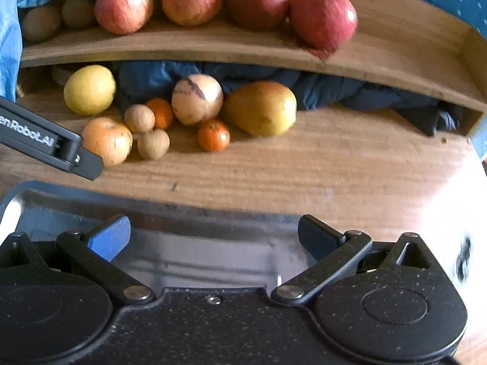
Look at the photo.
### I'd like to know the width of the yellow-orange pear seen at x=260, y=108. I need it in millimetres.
~69mm.

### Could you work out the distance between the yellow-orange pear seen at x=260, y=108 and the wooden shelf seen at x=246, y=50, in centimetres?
~6cm.

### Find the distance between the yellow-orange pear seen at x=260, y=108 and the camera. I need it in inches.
~9in.

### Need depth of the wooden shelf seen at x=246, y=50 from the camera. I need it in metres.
~0.23m.

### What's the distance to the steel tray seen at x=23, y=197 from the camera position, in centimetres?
~20cm.

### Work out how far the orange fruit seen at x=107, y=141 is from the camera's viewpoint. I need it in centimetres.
~20cm.

